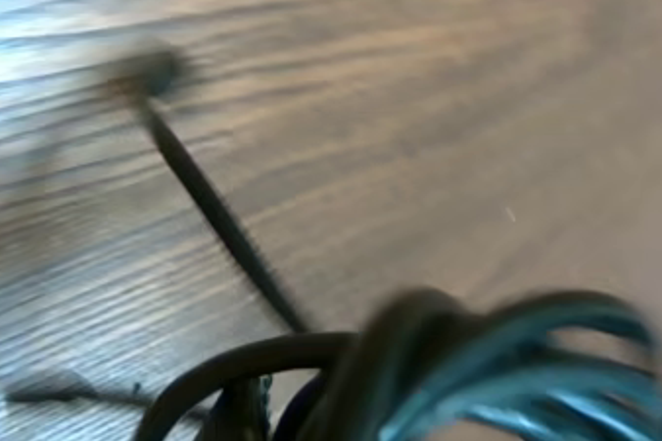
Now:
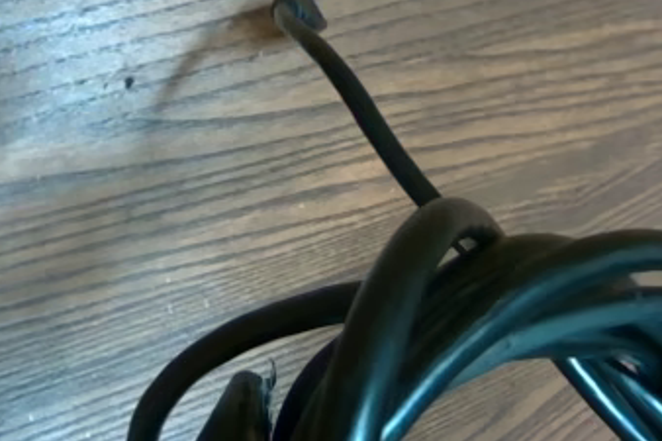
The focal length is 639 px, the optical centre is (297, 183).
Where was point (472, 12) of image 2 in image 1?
out of view
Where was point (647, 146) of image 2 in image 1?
[526, 58]
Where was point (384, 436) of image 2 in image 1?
on the gripper
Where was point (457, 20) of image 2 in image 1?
out of view
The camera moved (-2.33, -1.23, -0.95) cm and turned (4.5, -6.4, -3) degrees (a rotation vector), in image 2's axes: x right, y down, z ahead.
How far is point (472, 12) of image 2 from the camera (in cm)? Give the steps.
Match in image 1: out of view, so can't triangulate
Depth ≈ 26.3 cm
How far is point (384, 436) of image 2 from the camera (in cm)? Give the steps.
Match in image 1: it moves with the camera, so can't triangulate
Depth ≈ 6.3 cm
